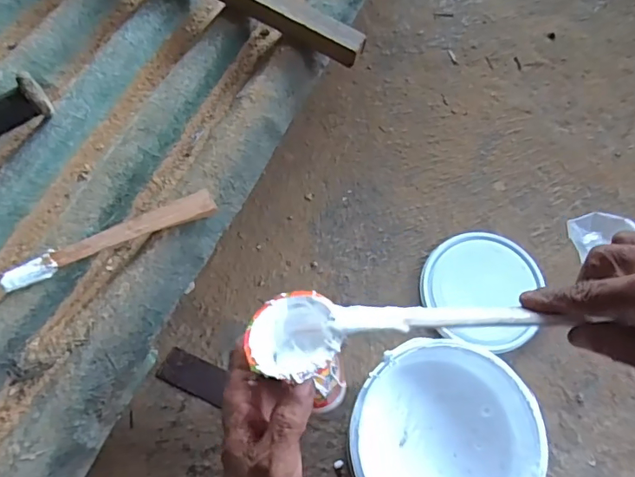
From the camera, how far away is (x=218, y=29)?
0.625 meters

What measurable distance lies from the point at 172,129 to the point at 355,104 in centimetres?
35.3

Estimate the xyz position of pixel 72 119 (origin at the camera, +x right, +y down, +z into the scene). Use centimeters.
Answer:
(-26.9, -13.1, 56.8)

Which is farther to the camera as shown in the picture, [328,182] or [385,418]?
[328,182]

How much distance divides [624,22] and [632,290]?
840 millimetres

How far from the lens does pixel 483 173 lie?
2.535 ft

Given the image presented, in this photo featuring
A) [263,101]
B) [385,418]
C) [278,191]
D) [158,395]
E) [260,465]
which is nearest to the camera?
[260,465]

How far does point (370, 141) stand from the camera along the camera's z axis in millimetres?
804

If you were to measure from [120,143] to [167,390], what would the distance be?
319 mm

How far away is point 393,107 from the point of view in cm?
82.8

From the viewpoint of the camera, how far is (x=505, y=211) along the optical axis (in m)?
0.748

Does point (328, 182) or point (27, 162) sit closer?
point (27, 162)

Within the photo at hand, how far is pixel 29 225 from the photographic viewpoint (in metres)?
0.539

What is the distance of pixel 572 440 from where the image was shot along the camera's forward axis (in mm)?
627

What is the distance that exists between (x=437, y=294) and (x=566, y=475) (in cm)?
27.8

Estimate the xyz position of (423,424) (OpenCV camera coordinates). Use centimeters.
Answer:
(11.4, 20.0, 52.7)

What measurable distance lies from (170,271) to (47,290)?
0.374ft

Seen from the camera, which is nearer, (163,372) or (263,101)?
(263,101)

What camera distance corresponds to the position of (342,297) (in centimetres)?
71.5

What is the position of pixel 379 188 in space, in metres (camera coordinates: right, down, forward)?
(0.098, -0.078, 0.776)

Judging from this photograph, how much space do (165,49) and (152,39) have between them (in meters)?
0.019

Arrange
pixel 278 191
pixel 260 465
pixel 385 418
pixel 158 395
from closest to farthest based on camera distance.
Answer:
pixel 260 465, pixel 385 418, pixel 158 395, pixel 278 191

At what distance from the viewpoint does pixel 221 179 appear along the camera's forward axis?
0.561m
